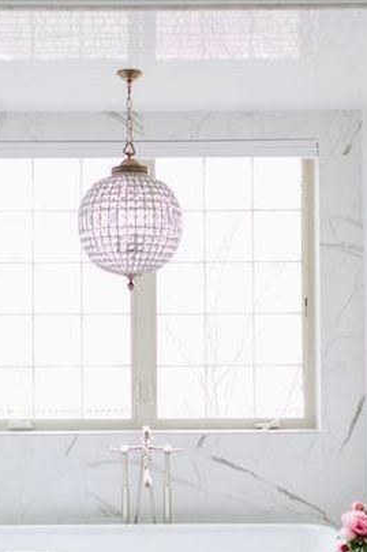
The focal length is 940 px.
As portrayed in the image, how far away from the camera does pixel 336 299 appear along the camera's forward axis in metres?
4.62

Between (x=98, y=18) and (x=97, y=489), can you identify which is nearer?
(x=98, y=18)

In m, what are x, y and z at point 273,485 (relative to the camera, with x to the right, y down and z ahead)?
(0.43, 1.00, 4.49)

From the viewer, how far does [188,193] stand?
4782 millimetres

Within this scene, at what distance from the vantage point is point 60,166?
4776mm

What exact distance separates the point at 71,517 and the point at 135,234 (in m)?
1.47

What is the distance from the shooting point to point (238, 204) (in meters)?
4.79

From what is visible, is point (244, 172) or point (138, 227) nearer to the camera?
point (138, 227)

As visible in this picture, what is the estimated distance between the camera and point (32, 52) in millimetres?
3697

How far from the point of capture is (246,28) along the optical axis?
338 cm

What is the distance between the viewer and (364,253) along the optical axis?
4.60 m

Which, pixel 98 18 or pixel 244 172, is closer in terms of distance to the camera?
pixel 98 18

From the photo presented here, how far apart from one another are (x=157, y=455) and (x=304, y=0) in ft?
7.50

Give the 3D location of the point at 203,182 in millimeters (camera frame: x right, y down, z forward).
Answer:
(102, -468, 4783)

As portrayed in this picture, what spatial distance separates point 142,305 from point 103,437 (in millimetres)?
691

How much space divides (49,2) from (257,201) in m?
1.99

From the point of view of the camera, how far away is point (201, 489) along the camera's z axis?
447cm

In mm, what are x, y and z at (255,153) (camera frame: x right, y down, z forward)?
(351, -592, 4643)

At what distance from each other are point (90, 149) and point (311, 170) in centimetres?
111

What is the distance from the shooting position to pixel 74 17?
10.7 ft

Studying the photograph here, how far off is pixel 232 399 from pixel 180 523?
674 mm
